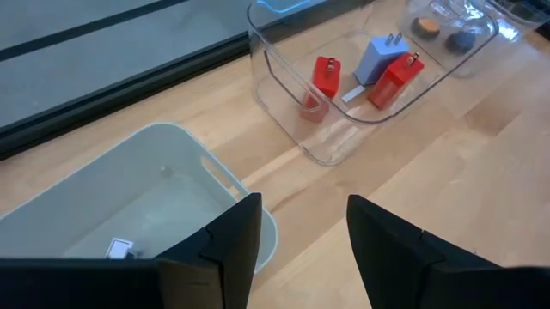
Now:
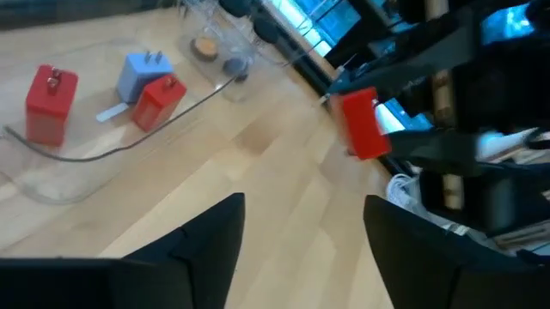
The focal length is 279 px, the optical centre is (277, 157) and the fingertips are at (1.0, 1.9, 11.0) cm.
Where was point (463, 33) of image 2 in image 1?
out of view
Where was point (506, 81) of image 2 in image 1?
out of view
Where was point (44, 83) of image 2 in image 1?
[322, 70]
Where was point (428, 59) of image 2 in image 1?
out of view
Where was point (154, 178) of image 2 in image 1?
[390, 151]
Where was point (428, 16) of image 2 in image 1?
out of view
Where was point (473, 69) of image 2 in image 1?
out of view
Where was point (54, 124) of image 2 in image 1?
[326, 101]
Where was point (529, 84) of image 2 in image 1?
out of view
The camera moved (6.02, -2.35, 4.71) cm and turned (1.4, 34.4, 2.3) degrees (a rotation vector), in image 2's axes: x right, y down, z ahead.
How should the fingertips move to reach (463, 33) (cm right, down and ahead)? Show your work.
Same point in image 1: out of view, so can't triangulate
Depth by eye ≈ 15.6 cm
Right of the camera ≈ 10.6 cm
Down from the camera ≈ -7.0 cm
From the fingertips = (right, down, depth) − fingertips = (10.6, -7.0, 15.6) − (1.0, 1.9, 11.0) = (9.6, -8.9, 4.6) cm
Between the fingers? no
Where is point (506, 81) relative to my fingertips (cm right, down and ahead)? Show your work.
Same point in image 1: out of view, so can't triangulate
Depth by eye ≈ 16.7 cm
Right of the camera ≈ 13.9 cm
Down from the camera ≈ -4.6 cm
From the fingertips = (right, down, depth) − fingertips = (13.9, -4.6, 16.7) − (1.0, 1.9, 11.0) = (12.9, -6.5, 5.7) cm
Between the fingers? no
